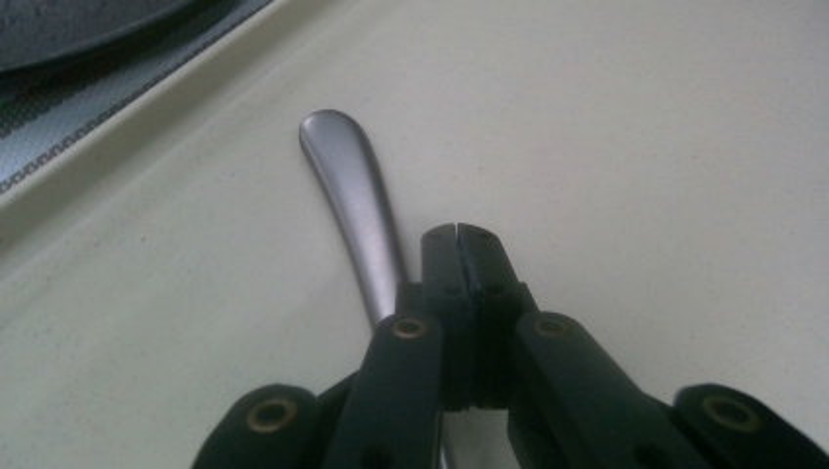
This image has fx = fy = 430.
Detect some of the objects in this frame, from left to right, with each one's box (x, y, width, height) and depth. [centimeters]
1. gray woven mat: [0, 0, 270, 193], 12.3 cm
2. silver metal utensil: [299, 109, 110, 217], 12.1 cm

